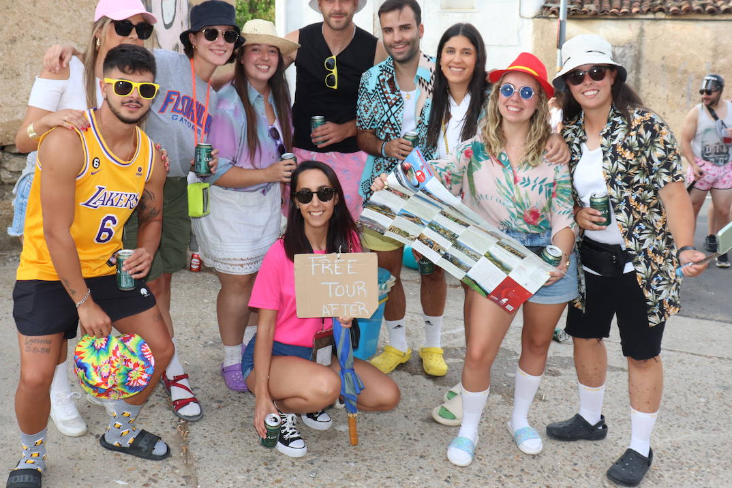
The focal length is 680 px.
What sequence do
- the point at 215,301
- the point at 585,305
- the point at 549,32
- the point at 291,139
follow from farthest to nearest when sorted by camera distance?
1. the point at 549,32
2. the point at 215,301
3. the point at 291,139
4. the point at 585,305

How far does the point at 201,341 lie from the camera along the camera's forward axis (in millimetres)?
4358

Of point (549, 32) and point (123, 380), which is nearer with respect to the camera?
point (123, 380)

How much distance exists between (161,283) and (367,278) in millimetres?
1214

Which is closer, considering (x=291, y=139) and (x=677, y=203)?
(x=677, y=203)

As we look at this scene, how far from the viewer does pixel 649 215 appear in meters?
2.85

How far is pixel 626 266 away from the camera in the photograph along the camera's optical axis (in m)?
2.89

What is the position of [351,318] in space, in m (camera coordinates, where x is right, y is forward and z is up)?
(-0.07, 3.11, -0.34)

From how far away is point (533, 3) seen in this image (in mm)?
19041

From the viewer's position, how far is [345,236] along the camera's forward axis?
3.35m

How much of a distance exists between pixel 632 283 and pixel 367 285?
1131mm

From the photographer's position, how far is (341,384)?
10.5 feet

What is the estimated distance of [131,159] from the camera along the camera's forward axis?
2775mm

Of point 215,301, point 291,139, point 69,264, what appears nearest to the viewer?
point 69,264

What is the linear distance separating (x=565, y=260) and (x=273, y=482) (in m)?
1.57

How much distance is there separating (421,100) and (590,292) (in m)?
1.38

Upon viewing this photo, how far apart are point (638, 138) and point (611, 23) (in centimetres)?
1777

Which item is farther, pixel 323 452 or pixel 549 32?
pixel 549 32

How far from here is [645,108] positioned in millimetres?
2964

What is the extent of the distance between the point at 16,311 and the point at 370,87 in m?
2.12

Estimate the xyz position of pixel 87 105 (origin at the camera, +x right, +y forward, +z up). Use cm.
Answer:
(-126, 304, 62)

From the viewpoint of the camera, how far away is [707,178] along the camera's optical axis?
7031mm

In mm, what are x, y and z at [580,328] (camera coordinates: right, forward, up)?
(976, 3131, -383)
